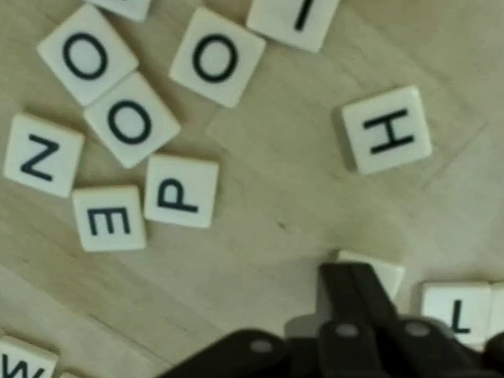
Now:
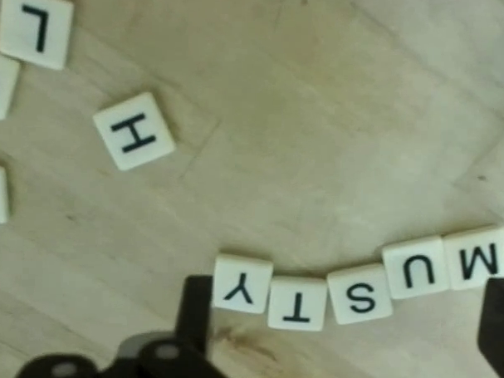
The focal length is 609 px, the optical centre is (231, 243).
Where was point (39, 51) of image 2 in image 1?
[297, 30]
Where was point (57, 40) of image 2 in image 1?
[321, 17]
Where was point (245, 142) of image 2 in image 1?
out of view
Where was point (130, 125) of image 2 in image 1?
[387, 121]
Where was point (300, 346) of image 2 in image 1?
out of view
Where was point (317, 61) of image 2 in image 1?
out of view
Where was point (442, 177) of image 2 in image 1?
out of view
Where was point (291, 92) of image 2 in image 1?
out of view
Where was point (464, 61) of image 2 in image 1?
out of view
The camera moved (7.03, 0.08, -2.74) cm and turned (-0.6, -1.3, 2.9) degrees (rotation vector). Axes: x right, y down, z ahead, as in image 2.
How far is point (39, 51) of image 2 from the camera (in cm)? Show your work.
In image 1: (297, 30)
Lens distortion: small
Corrected for the turn = (297, 30) rotated by (0.6, 1.3, -2.9) degrees = (300, 19)
Disparity in x = 300 - 39 = 261 px
Pixels from centre = 300 - 231 = 69 px
Depth = (focal length × move right - pixels from centre × move ahead) / disparity = (609 × 7.03 - 69 × (-2.74)) / 261 = (4281.27 - (-189.06)) / 261 = 4470.33 / 261 = 17.1 cm
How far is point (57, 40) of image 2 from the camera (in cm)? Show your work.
In image 1: (321, 17)
Lens distortion: small
Corrected for the turn = (321, 17) rotated by (0.6, 1.3, -2.9) degrees = (324, 4)
Disparity in x = 324 - 57 = 267 px
Pixels from centre = 324 - 231 = 93 px
Depth = (focal length × move right - pixels from centre × move ahead) / disparity = (609 × 7.03 - 93 × (-2.74)) / 267 = (4281.27 - (-254.82)) / 267 = 4536.09 / 267 = 17.0 cm
